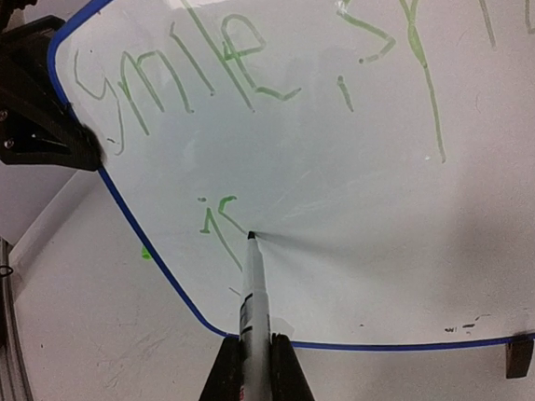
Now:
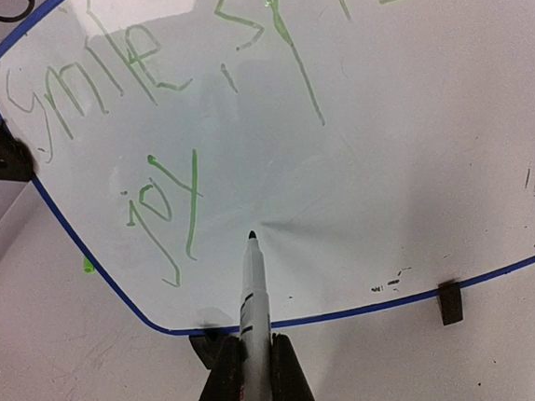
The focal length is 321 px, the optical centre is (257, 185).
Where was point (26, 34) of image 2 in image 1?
[99, 12]
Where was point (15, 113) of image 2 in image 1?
[83, 97]
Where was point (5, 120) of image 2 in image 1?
[71, 104]
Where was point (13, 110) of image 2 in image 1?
[81, 94]
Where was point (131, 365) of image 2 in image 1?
[182, 362]
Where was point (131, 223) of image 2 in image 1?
[206, 230]
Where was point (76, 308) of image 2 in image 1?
[130, 293]
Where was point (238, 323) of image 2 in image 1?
[303, 338]
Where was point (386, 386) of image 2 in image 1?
out of view
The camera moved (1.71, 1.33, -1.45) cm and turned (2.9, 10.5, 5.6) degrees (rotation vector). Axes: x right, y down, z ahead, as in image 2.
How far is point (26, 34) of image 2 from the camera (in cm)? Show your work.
In image 1: (99, 12)
Lens distortion: too large to triangulate
Estimated depth ~ 10.5 cm
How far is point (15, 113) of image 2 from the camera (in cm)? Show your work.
In image 1: (83, 97)
Lens distortion: too large to triangulate
Estimated depth ~ 12.7 cm
